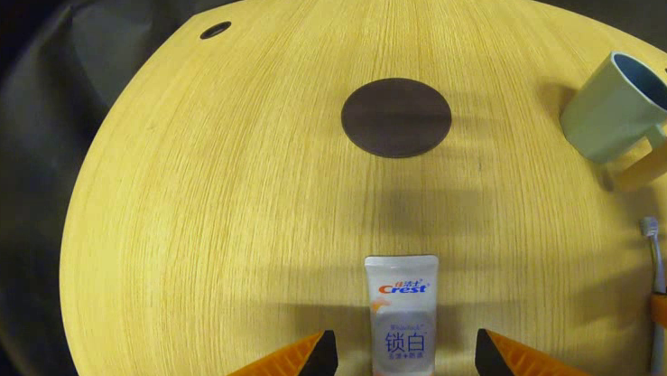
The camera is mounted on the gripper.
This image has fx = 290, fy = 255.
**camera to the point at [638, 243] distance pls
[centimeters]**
14.4 centimeters

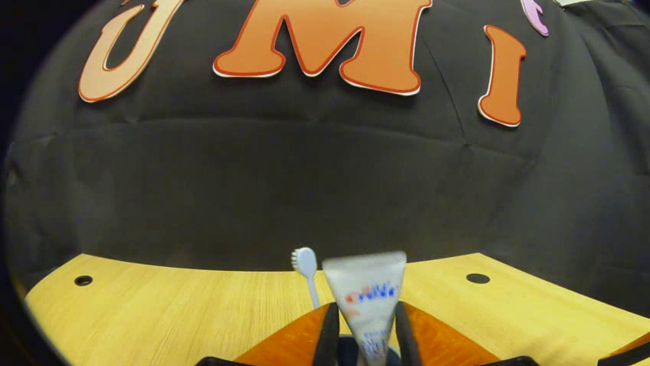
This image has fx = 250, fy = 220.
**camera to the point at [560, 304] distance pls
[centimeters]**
25.2 centimeters

